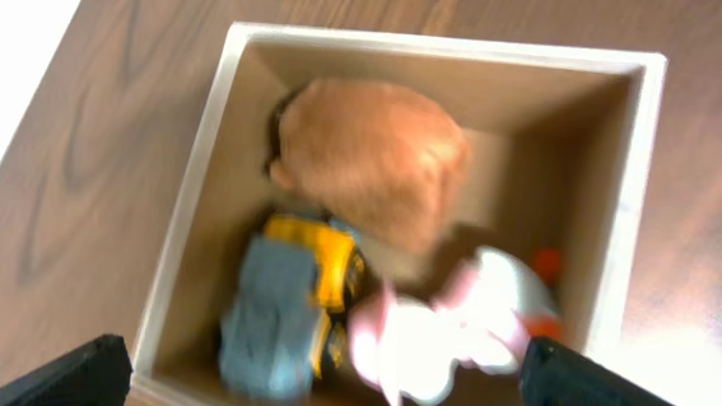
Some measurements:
Prompt: The container at <553, 105>: how far in front of the fingers, along the direction the hand points?
Response: 13.5 cm

Prompt: If I want the fingers aimed exactly at the container at <553, 105>, how do I shift them without going forward?
Response: right: 11.7 cm; up: 3.0 cm

